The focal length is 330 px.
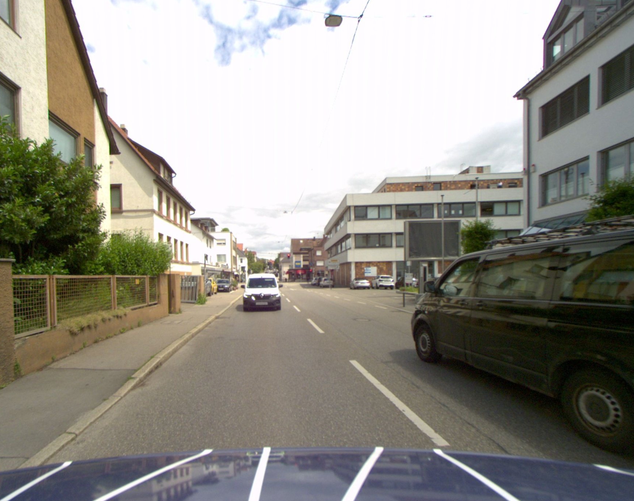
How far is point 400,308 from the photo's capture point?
55.6ft

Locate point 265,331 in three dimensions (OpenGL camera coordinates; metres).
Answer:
(-1.66, -2.51, -9.99)

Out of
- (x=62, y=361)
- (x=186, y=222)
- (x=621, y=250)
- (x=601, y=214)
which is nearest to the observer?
(x=621, y=250)

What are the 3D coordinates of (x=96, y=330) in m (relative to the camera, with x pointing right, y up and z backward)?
(-4.68, -1.68, -6.26)

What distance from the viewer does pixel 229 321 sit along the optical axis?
12546 mm

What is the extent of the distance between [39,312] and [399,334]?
8.68 meters

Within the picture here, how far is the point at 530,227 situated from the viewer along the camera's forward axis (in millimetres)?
18541

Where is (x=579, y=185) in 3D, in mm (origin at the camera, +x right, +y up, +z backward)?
(10773, 2578, -16203)

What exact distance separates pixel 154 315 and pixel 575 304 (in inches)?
404

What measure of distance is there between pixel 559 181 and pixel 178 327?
1772 centimetres

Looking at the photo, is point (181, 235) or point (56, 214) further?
point (181, 235)

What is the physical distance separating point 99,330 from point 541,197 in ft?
64.2

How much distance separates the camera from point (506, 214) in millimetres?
46408

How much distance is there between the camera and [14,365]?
406 centimetres

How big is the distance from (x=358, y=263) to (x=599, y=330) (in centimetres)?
4164

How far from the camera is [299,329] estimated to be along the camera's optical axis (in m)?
10.3

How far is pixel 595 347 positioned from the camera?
3159mm

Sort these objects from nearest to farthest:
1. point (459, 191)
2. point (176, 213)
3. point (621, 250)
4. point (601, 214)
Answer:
point (621, 250) → point (601, 214) → point (176, 213) → point (459, 191)

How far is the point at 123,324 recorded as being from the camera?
7.69 metres

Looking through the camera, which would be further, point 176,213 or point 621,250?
point 176,213

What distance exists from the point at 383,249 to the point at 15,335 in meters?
42.0

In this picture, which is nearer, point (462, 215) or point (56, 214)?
point (56, 214)

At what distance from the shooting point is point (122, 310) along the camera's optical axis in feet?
26.2
